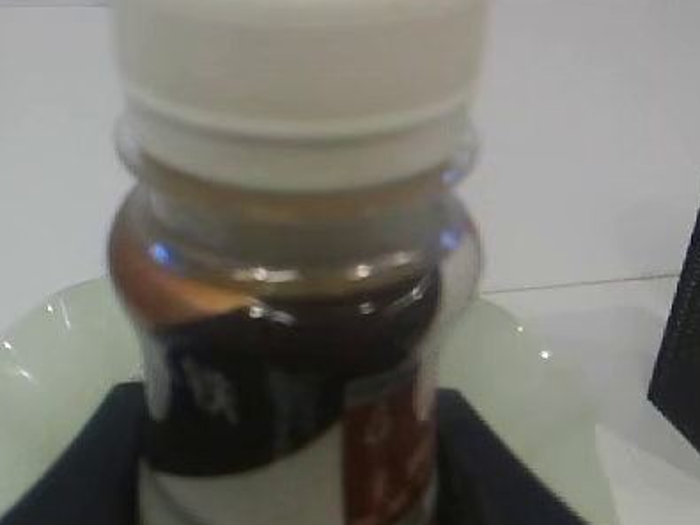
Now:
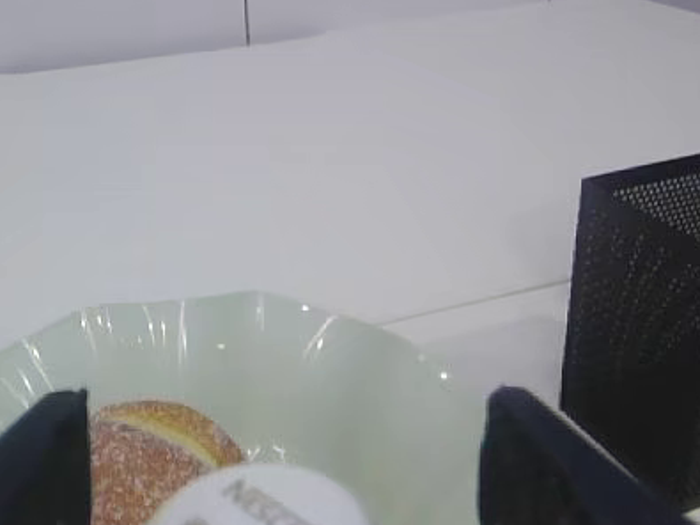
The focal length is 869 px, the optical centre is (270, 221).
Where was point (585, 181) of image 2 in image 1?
out of view
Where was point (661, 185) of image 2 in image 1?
out of view
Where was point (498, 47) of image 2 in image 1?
[613, 33]
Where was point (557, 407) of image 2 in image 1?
[645, 395]
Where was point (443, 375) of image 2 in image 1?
[542, 350]
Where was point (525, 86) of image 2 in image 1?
[637, 77]
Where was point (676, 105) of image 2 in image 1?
out of view
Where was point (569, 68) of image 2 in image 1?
[685, 64]
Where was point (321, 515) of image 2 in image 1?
moved
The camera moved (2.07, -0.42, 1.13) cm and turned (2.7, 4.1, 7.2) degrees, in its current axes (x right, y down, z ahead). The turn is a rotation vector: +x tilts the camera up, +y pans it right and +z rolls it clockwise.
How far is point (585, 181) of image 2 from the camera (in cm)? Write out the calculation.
Same point in image 1: out of view, so can't triangulate
Depth by eye ≈ 33.4 cm
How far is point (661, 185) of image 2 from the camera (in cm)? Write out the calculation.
Same point in image 1: out of view, so can't triangulate
Depth by eye ≈ 35.3 cm
